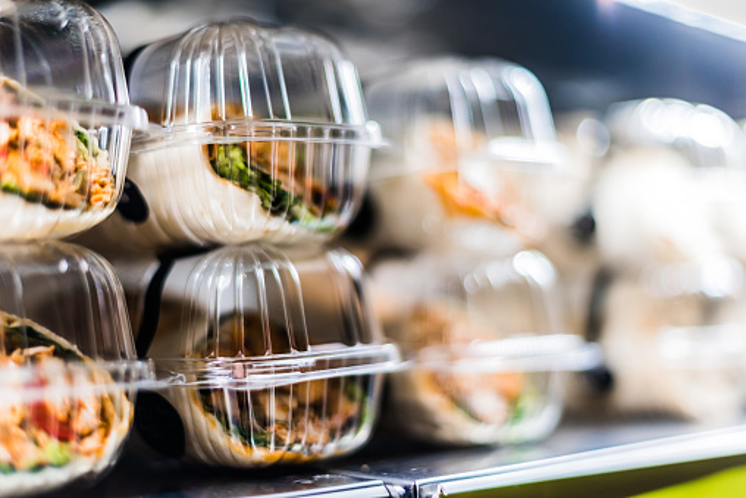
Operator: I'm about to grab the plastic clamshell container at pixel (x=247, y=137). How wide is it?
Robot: 9.6 centimetres
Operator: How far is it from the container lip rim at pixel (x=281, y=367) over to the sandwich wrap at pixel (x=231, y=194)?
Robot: 6.9 centimetres
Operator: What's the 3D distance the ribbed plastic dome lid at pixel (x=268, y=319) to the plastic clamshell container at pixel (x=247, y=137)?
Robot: 7.1 centimetres
